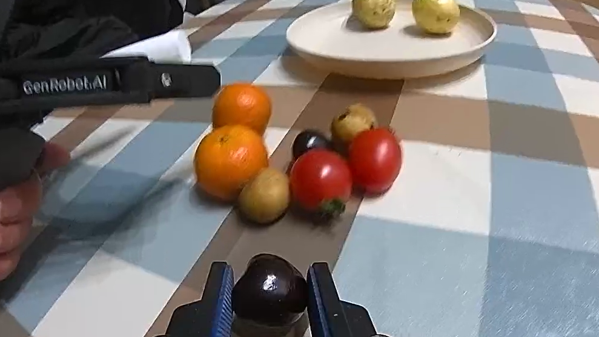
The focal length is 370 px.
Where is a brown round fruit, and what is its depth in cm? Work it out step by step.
Location: (266, 196)
Edges: (246, 217), (286, 177)
Apparent span = √((286 - 246)² + (217 - 177)²) = 57 px
Actual span ≈ 2.9 cm
Distance from the camera = focal length · actual span / apparent span = 370 · 2.9 / 57 = 18.8 cm
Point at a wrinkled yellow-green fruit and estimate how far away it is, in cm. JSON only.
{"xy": [373, 4], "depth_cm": 34.8}
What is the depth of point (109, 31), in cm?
71.6
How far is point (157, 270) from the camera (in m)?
0.184
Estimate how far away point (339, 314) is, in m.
0.092
